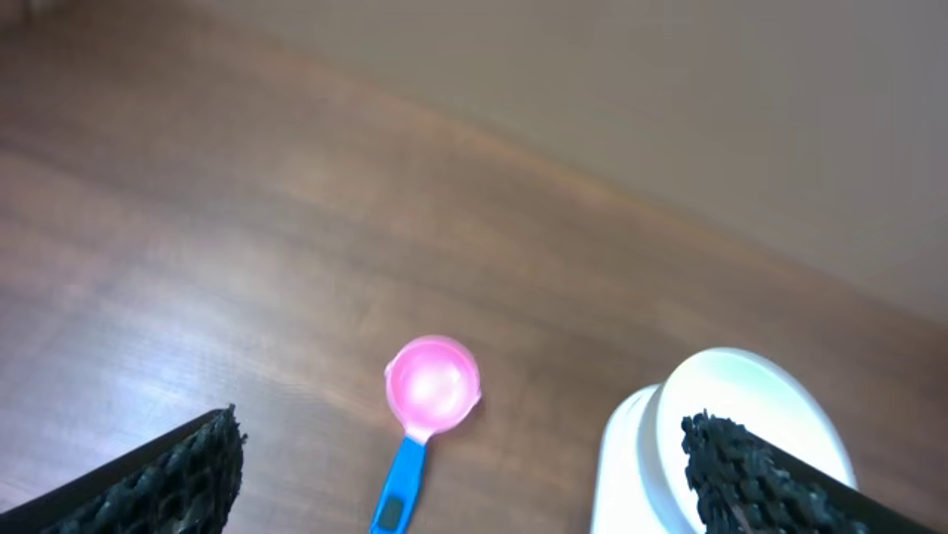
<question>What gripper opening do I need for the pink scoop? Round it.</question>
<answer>It's about 3 in across.</answer>
